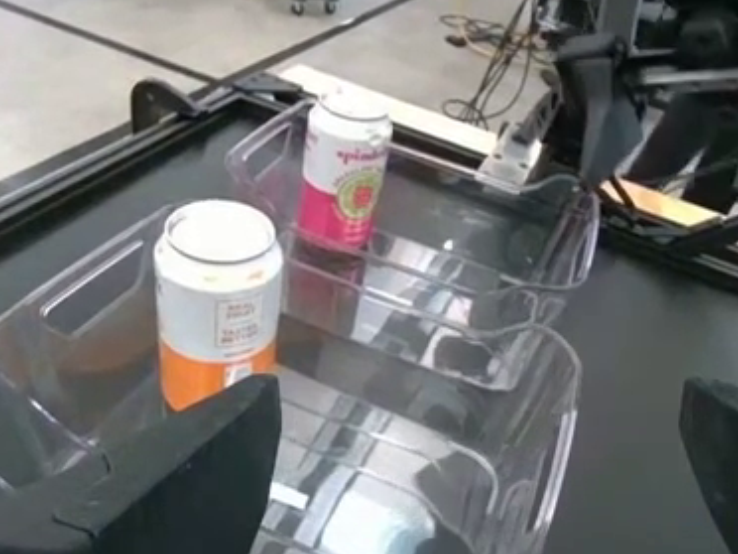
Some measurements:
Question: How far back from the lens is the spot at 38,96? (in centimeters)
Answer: around 277.0 cm

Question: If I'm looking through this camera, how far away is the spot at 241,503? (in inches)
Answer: around 3.6 in

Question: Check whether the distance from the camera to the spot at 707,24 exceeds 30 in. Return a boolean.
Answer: false

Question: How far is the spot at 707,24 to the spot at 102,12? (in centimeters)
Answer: around 389.4 cm

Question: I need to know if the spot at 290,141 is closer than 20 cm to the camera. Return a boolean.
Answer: false

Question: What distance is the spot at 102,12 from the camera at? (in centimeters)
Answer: around 363.1 cm

